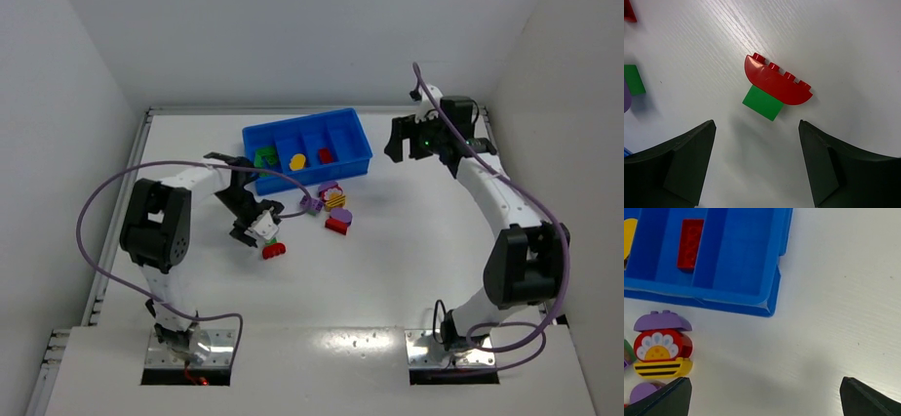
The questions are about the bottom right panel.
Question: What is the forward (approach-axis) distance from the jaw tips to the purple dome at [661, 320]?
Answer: 16.6 cm

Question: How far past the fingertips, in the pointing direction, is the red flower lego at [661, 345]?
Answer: 14.1 cm

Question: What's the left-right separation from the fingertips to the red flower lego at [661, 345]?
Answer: left by 12.5 cm

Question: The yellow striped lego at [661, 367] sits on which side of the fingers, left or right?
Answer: left

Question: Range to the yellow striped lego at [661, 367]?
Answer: 33.7 cm

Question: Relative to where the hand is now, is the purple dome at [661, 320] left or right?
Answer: left

